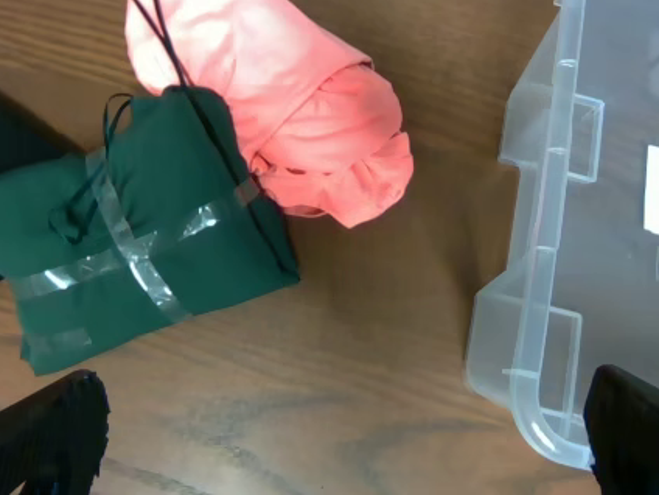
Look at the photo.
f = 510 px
Which side of the green garment at pixel (230, 263) would you tap to send it away from the middle of the picture, right or left?
[A] left
[B] right
B

Would the horizontal pixel coordinate of the centre be larger than that of the green garment at pixel (230, 263)?
[A] yes
[B] no
A

